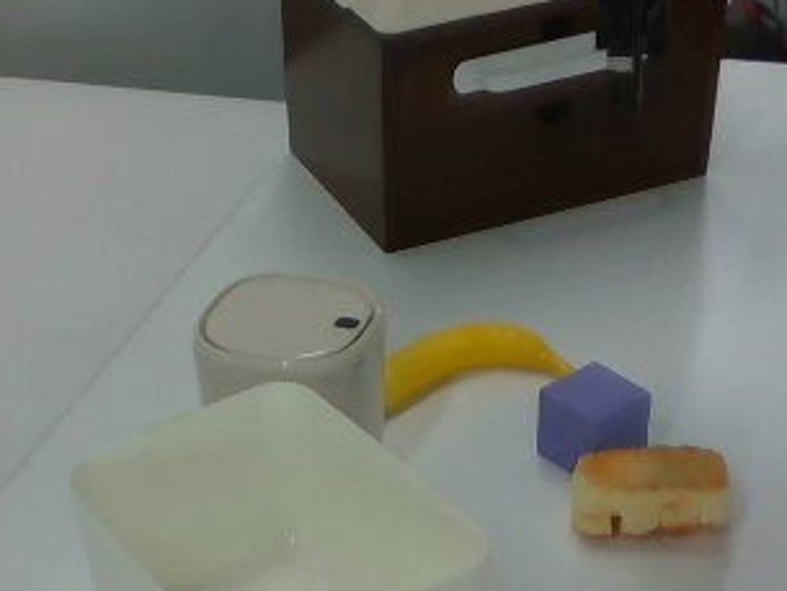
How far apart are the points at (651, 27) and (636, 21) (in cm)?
12.3
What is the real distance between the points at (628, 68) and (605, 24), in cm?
4.0
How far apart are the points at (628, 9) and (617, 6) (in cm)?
0.7
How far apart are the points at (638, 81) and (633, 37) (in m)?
0.046
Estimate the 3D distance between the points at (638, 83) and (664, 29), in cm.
9.3
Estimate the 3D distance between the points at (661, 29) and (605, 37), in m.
0.121
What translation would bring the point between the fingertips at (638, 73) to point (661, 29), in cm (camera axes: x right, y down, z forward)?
2.1, -3.6, 2.0
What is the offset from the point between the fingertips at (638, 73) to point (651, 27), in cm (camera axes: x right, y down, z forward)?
1.4, -3.8, 2.2
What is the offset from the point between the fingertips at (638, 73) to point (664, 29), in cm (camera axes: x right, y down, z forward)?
2.3, -3.6, 1.9
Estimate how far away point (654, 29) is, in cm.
111.9
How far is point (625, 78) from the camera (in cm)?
104.4
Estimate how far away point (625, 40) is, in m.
1.013
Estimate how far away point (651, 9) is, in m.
1.025
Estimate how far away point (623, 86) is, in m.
1.049
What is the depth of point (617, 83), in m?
1.048
